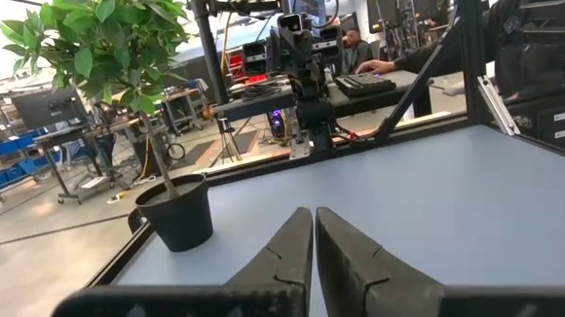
Checking the surface at (535, 232) against the surface at (558, 12), the one with less depth is the surface at (535, 232).
Looking through the camera, the surface at (156, 195) is about 55.5 centimetres away.
Depth comparison of the surface at (323, 38) and the surface at (521, 128): the farther is the surface at (521, 128).
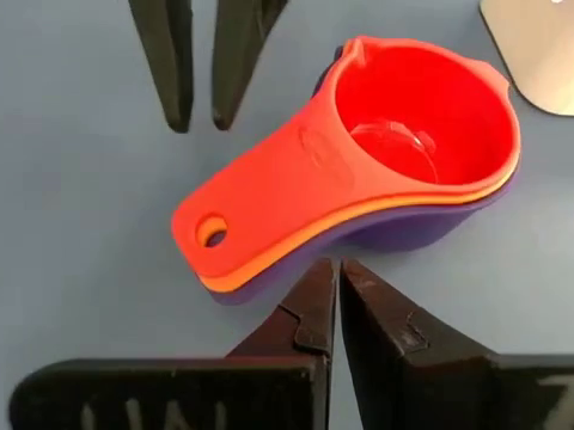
Checking the surface at (411, 324) against the surface at (336, 146), the one with less depth is the surface at (411, 324).
Looking through the camera, the surface at (333, 384) is about 15.2 centimetres away.
Depth comparison of the surface at (550, 145) and the surface at (401, 262): the farther is the surface at (550, 145).
